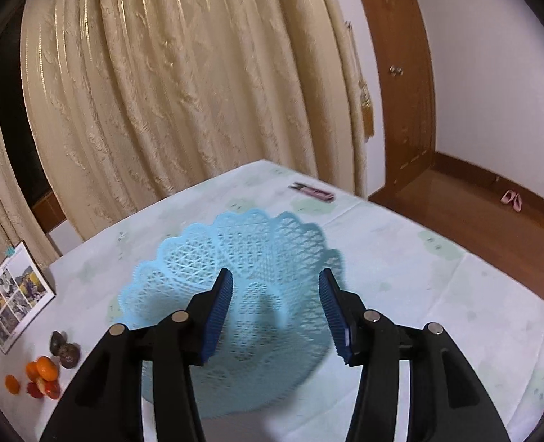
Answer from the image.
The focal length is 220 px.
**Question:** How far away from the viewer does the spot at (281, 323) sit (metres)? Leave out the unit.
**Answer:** 0.18

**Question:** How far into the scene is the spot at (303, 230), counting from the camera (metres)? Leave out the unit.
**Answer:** 0.21

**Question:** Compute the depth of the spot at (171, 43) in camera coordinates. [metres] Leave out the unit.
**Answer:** 0.41

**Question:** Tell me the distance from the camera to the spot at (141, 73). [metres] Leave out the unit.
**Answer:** 0.48

